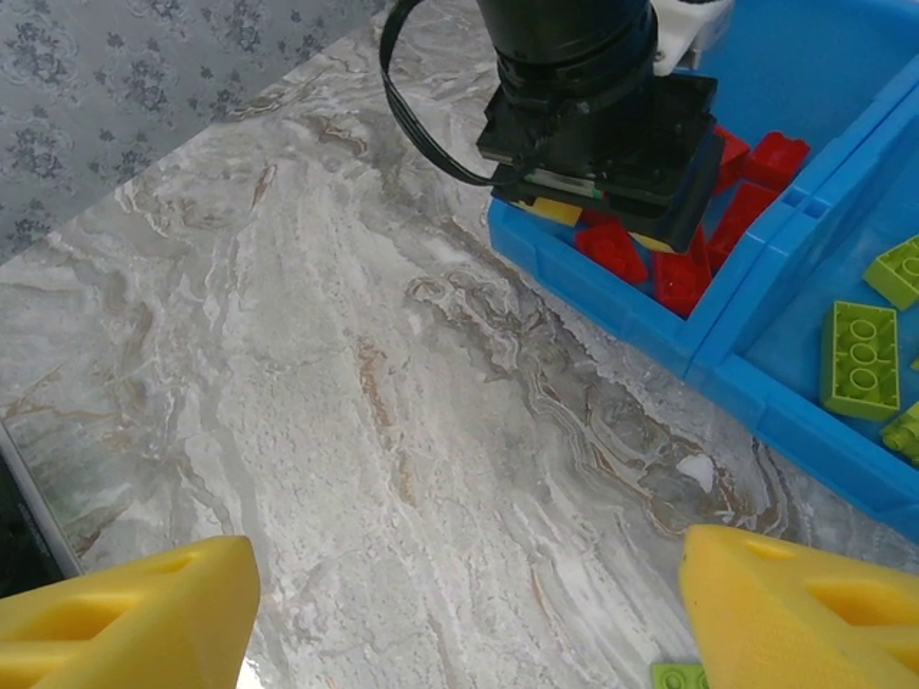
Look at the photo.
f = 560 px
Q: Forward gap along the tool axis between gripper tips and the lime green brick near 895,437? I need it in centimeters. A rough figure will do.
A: approximately 17 centimeters
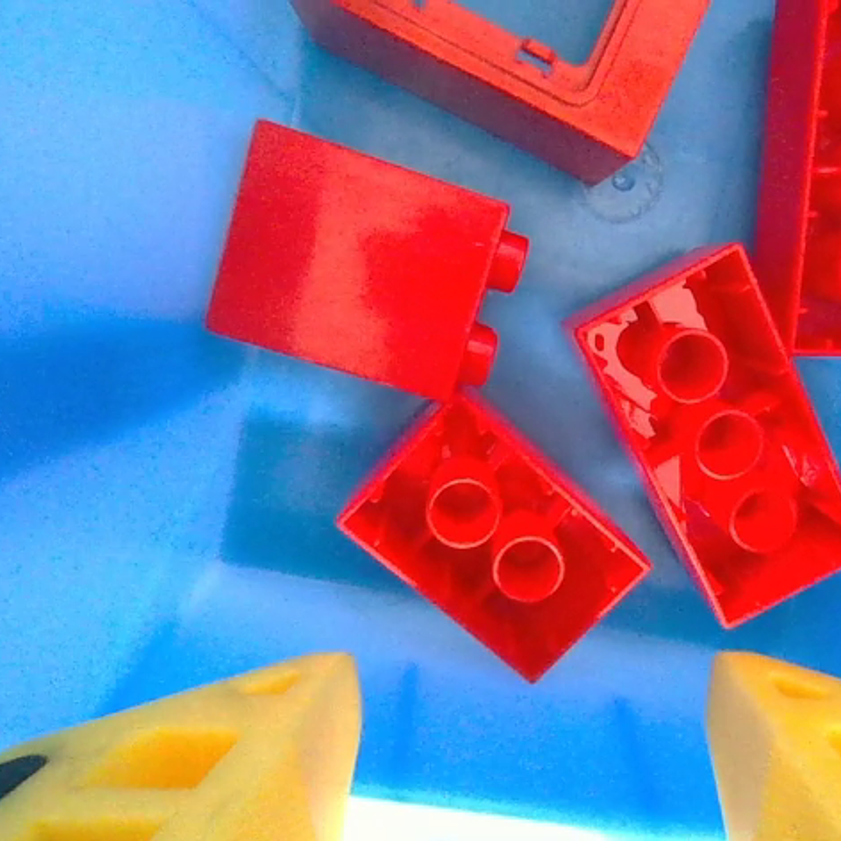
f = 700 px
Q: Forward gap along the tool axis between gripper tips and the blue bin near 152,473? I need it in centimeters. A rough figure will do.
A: approximately 2 centimeters
